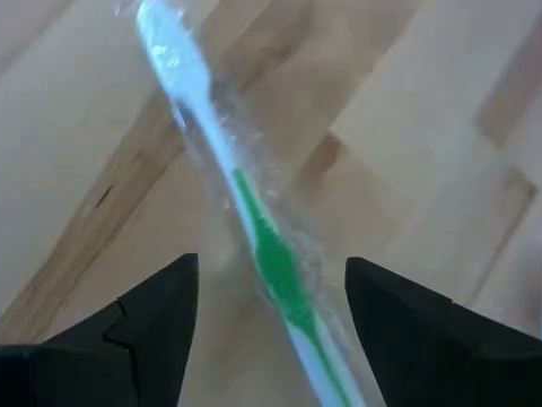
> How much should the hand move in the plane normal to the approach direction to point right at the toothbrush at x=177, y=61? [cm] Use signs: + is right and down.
-3.0, -5.9
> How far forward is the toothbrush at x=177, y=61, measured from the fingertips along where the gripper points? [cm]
2.6
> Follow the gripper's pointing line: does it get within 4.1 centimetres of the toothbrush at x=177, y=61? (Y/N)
N.
